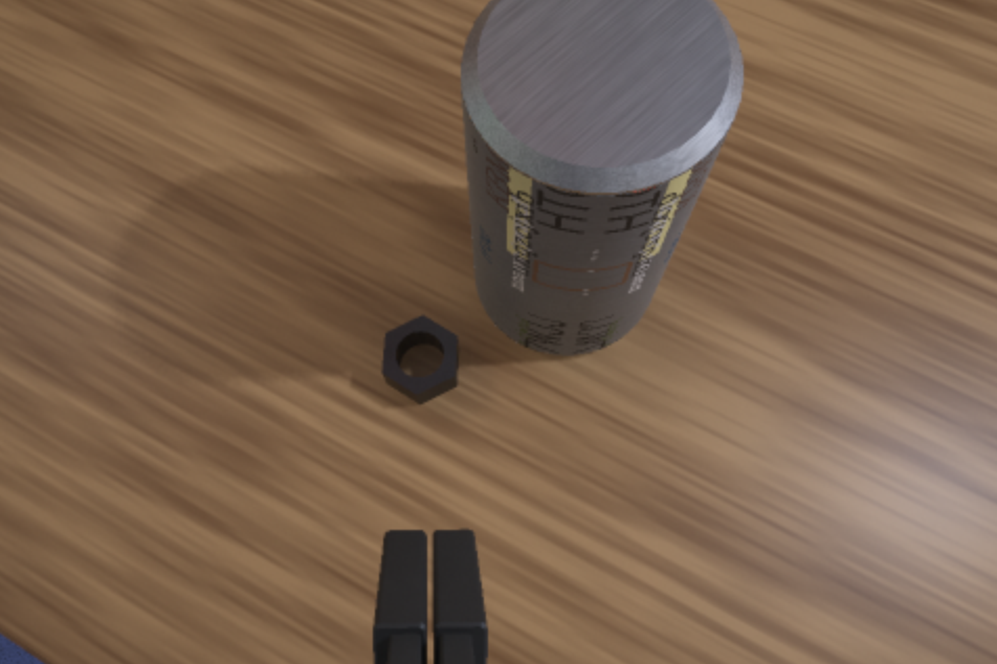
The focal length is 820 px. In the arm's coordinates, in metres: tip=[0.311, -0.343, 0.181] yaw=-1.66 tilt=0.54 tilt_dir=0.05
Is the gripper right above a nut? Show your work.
Nut: at (417, 338)
Where the gripper would land: (461, 597)
Gap right in the image ≈ -0.013 m
Gap up in the image ≈ 0.091 m
Image right, in the arm's axes = (cos(yaw), sin(yaw)) = (cos(-1.66), sin(-1.66)) = (-0.089, -0.996)
Image up, in the arm's axes = (-sin(yaw), cos(yaw)) = (0.996, -0.089)
Move = gap right · image right + gap up · image up = -0.013 · (-0.089, -0.996) + 0.091 · (0.996, -0.089) = (0.092, 0.005) m
New position = tip + move = (0.311, -0.343) + (0.092, 0.005) = (0.403, -0.338) m
Length of the move = √(0.092² + 0.005²) = 0.092 m
Lined up (within 0.02 m)? 0.092 ≥ 0.02, so no
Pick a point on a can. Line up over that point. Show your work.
Can: at (589, 141)
Where the gripper would land: (461, 597)
Gap right in the image ≈ 0.037 m
Gap up in the image ≈ 0.094 m
Image right, in the arm's axes = (cos(yaw), sin(yaw)) = (cos(-1.66), sin(-1.66)) = (-0.089, -0.996)
Image up, in the arm's axes = (-sin(yaw), cos(yaw)) = (0.996, -0.089)
Move = gap right · image right + gap up · image up = 0.037 · (-0.089, -0.996) + 0.094 · (0.996, -0.089) = (0.090, -0.045) m
New position = tip + move = (0.311, -0.343) + (0.090, -0.045) = (0.401, -0.388) m
Length of the move = √(0.090² + (-0.045)²) = 0.101 m
Lined up already (within 0.02 m)? 0.101 ≥ 0.02, so no
